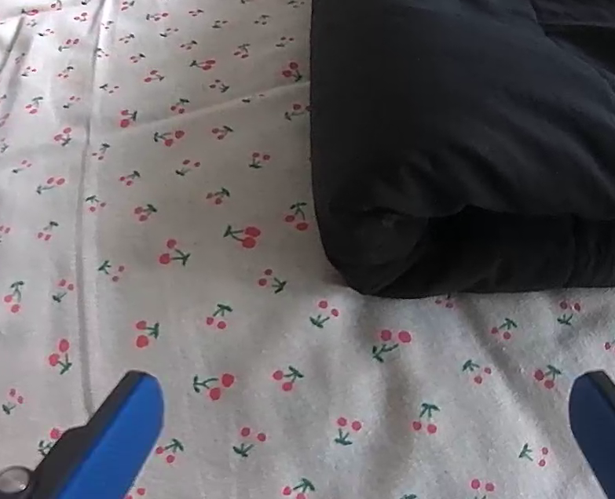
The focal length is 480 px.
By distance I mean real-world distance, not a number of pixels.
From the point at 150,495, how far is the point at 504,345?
0.582 ft

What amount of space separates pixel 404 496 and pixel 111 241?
187 millimetres

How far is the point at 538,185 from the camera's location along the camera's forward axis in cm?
18.9

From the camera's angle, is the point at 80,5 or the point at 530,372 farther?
the point at 80,5

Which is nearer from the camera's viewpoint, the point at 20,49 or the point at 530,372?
the point at 530,372

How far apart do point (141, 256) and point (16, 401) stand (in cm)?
9.9

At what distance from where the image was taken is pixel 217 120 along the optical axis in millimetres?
279

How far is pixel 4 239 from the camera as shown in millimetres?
239

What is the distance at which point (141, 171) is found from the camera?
26.1cm

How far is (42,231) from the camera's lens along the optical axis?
0.791 feet

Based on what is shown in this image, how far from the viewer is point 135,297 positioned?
0.731 feet

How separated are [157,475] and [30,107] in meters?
0.247

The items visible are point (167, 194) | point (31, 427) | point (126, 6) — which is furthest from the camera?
point (126, 6)

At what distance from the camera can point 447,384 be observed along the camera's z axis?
0.677ft

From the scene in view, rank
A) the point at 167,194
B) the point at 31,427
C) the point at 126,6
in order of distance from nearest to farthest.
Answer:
the point at 31,427 → the point at 167,194 → the point at 126,6

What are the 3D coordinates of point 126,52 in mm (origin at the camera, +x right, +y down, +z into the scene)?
(-133, -139, 308)

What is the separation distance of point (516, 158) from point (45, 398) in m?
0.240

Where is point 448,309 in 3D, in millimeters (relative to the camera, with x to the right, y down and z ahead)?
(67, 29, 222)

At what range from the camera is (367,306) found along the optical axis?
0.732 feet

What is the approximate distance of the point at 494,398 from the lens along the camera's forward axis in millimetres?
202

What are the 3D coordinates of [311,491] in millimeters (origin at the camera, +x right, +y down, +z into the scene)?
(-1, 102, 186)

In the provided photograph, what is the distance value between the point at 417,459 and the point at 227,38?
0.952 feet

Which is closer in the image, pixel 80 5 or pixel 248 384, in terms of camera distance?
pixel 248 384
